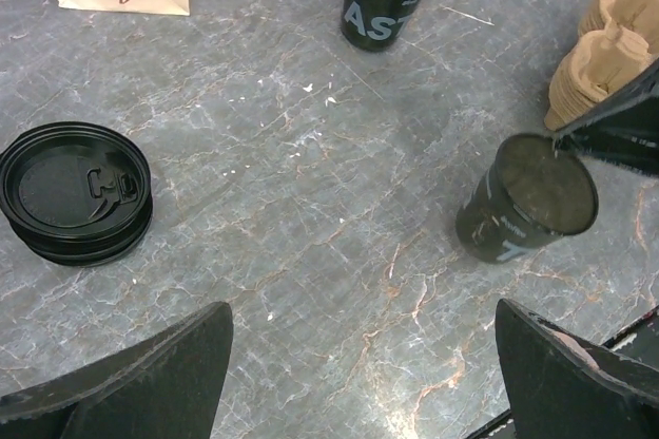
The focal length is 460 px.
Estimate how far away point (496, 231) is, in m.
0.349
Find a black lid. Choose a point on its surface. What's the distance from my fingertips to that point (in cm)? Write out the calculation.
Where the fingertips would meet: at (361, 311), depth ≈ 14.9 cm
Black lid: at (70, 174), depth ≈ 31.7 cm
Forward = object depth - fingertip depth = 31.7 - 14.9 = 16.8 cm
Right of the fingertips ≈ -20.7 cm
Down from the fingertips ≈ -7.5 cm
Straight-line distance = √(forward² + right² + down²) = √(16.8² + (-20.7)² + (-7.5)²) = 27.7 cm
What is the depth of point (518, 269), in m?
0.441
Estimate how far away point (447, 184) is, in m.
0.452
